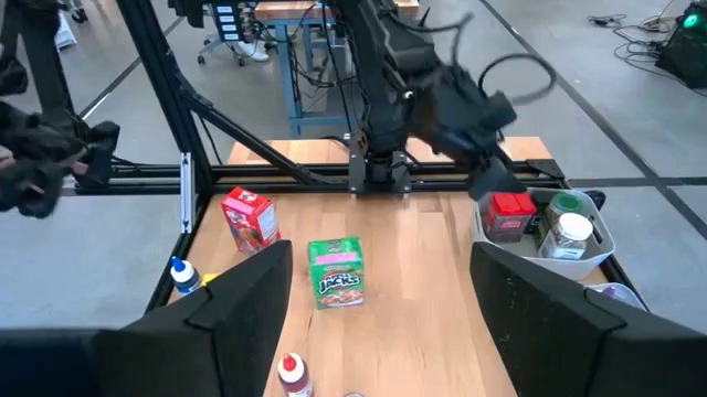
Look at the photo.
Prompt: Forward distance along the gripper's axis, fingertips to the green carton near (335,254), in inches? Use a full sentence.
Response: Along the gripper's pointing direction, the green carton near (335,254) lies ahead of the fingertips by 12.8 inches.

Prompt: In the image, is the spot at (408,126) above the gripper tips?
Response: Yes.

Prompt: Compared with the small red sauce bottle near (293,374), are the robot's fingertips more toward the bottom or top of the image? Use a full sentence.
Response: The robot's fingertips are nearer the top of the image than the small red sauce bottle near (293,374).

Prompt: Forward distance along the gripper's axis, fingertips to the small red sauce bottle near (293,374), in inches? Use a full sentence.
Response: Along the gripper's pointing direction, the small red sauce bottle near (293,374) lies ahead of the fingertips by 8.1 inches.

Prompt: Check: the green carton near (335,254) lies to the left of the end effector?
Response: yes

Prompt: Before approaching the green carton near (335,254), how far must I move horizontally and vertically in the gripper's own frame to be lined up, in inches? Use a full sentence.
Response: Aligning the claw with the green carton near (335,254) in the gripper's own frame takes 1.3 inches to the left and 7.3 inches down.

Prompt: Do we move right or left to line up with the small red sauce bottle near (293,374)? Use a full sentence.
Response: To reach the small red sauce bottle near (293,374), the hand has to go left.

